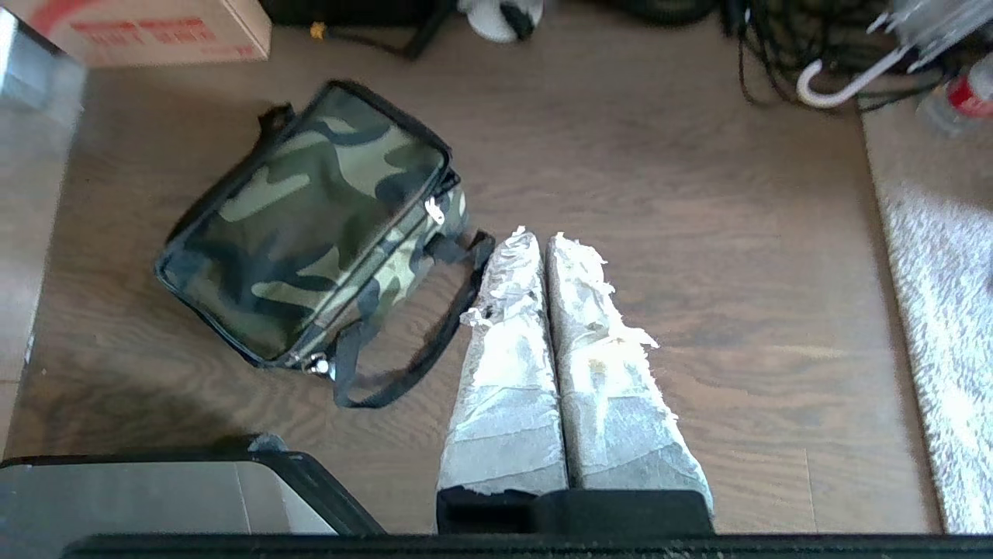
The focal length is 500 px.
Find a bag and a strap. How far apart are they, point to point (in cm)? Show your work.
Bag: at (310, 226), depth: about 52.2 cm
Strap: at (436, 347), depth: about 64.8 cm
Offset across the image: about 18.3 cm
Depth offset = 64.8 - 52.2 = 12.6 cm
Total distance = sqrt(offset across the image^2 + depth offset^2) = sqrt(18.3^2 + 12.6^2) = 22.2 cm
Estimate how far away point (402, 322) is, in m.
0.66
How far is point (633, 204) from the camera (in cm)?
68.1
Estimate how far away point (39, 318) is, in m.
0.69
